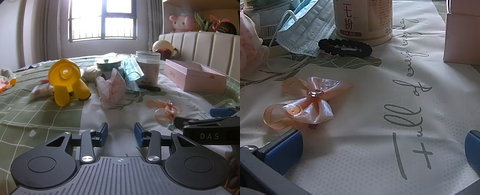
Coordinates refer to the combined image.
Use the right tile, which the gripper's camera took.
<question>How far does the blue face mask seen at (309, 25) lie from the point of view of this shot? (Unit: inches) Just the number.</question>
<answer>10.0</answer>
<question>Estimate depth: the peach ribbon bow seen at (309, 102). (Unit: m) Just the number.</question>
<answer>0.171</answer>
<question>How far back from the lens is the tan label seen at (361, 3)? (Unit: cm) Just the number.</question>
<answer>25.7</answer>
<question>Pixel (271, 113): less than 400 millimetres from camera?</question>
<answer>yes</answer>
